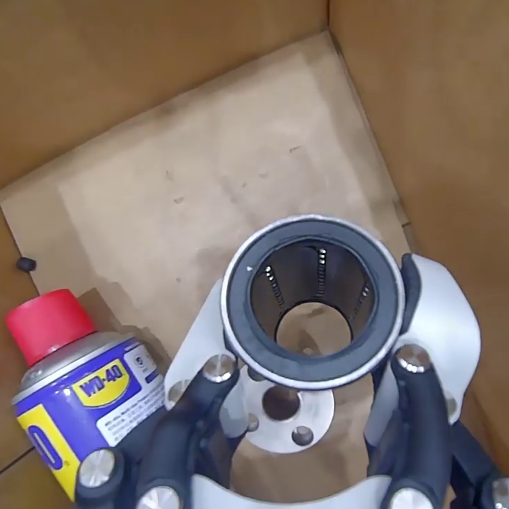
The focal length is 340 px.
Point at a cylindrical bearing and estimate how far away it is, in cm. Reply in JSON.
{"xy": [313, 258], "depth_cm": 10.6}
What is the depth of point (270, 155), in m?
0.181
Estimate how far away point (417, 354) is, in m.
0.081
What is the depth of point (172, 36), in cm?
13.2
